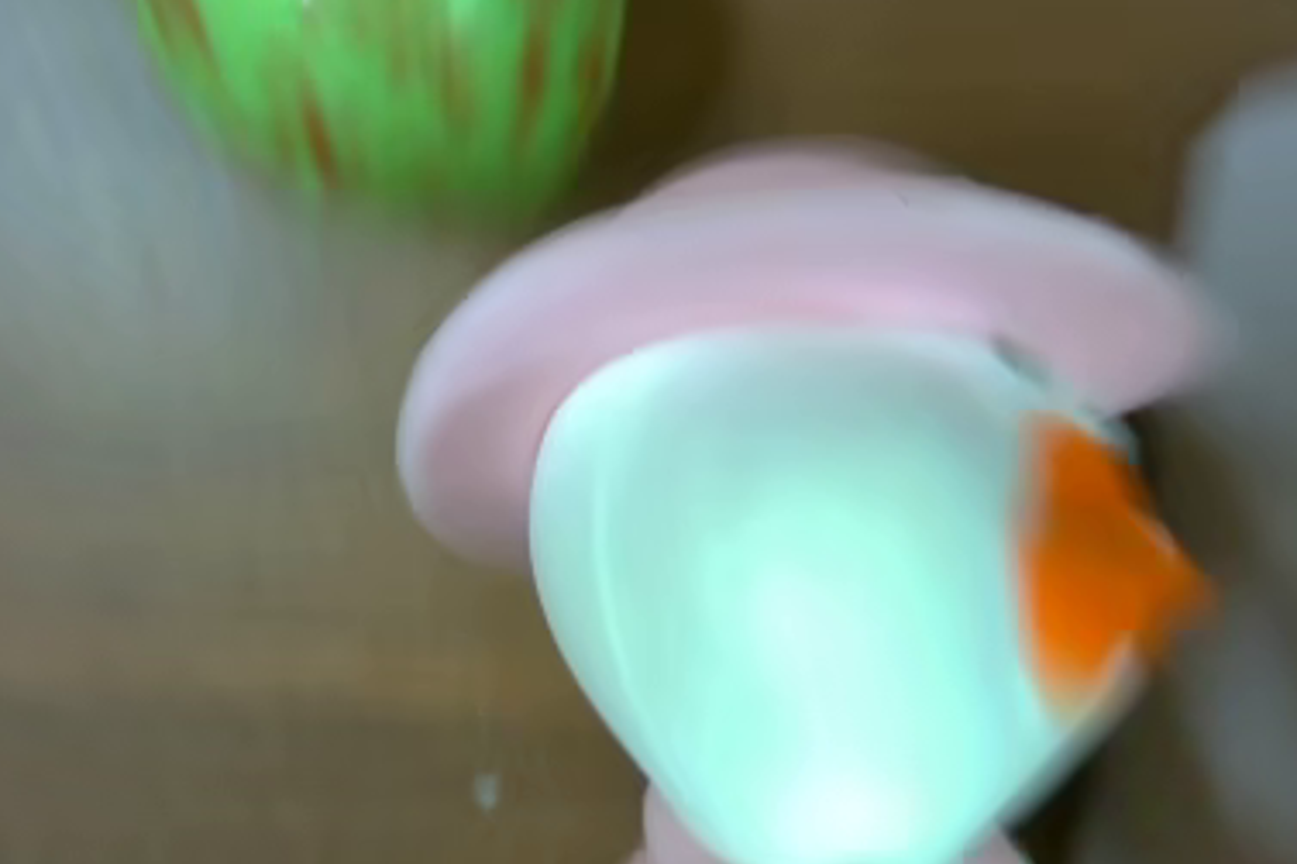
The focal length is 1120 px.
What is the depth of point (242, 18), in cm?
13.0
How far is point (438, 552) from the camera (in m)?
0.213
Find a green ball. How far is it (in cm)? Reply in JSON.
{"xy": [404, 84], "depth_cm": 13.6}
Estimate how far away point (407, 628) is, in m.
0.216
